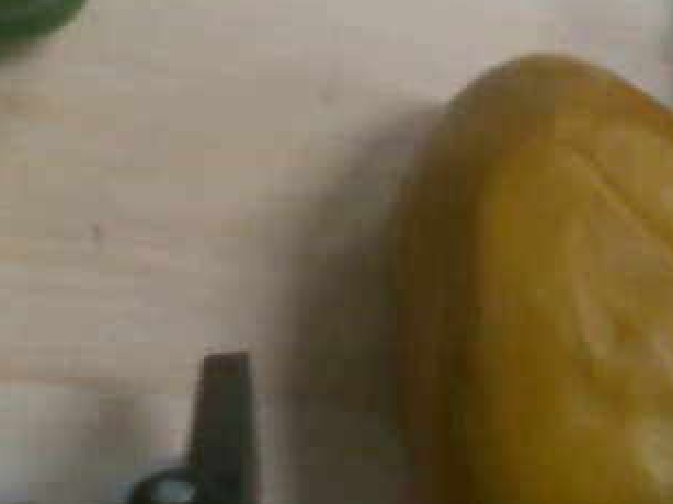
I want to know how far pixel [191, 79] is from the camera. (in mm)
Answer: 233 mm.
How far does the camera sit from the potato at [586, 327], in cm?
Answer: 18.6 cm.
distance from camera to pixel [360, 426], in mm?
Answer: 229 mm.
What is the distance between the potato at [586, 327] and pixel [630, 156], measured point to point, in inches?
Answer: 1.1 in.
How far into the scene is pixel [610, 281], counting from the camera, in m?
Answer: 0.188 m.
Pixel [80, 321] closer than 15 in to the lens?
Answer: Yes.
